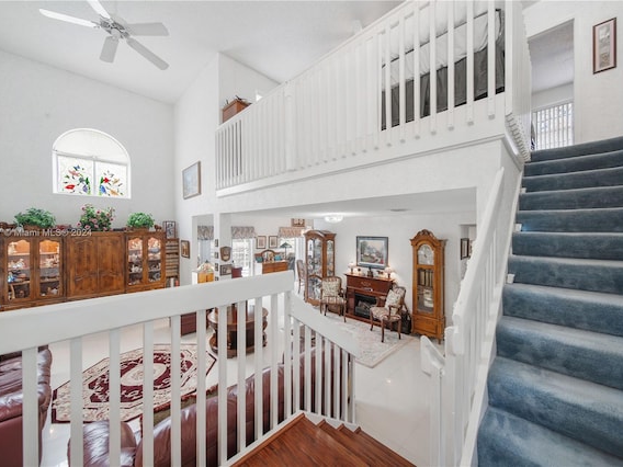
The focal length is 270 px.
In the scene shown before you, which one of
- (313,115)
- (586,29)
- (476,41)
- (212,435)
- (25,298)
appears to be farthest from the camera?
(25,298)

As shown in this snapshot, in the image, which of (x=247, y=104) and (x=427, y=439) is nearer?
(x=427, y=439)

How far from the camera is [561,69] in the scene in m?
4.98

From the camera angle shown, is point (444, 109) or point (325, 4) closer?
point (444, 109)

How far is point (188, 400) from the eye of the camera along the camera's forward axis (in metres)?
3.11

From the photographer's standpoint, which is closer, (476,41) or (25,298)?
(476,41)

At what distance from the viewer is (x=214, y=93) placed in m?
4.79

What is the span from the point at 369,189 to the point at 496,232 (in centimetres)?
96

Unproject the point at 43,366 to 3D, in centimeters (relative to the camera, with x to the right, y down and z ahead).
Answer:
(-261, 129, 251)

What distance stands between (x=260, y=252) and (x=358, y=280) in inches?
90.7

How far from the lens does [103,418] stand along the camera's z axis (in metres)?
2.87

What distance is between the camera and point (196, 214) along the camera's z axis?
535 cm

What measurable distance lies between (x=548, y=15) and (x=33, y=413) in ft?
20.5

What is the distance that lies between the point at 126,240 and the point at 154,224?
0.72 metres

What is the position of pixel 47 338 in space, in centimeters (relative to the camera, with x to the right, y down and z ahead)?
(-71, 28, 69)

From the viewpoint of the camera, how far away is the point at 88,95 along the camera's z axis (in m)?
5.24

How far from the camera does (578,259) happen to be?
1960 millimetres

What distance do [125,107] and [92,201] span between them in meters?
2.15

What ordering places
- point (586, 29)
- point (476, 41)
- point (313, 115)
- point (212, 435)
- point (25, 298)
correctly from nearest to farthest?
1. point (212, 435)
2. point (476, 41)
3. point (313, 115)
4. point (586, 29)
5. point (25, 298)

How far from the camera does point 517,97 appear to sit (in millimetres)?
1822

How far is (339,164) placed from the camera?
2.47 meters

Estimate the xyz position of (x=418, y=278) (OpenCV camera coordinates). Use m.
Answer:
(2.05, 0.87, 5.23)

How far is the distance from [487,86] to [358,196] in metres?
1.14
